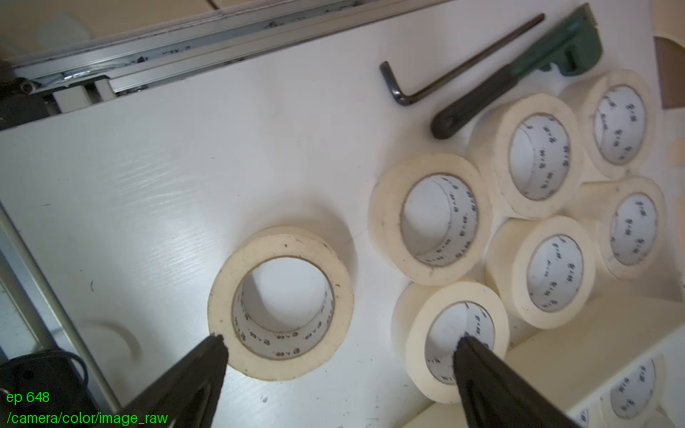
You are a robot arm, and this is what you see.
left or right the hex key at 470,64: right
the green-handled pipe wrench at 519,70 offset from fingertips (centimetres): 19.0 to the right / 10.0 up / 22.8 forward
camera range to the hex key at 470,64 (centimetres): 24.9
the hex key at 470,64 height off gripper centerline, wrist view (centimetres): 10.5 up
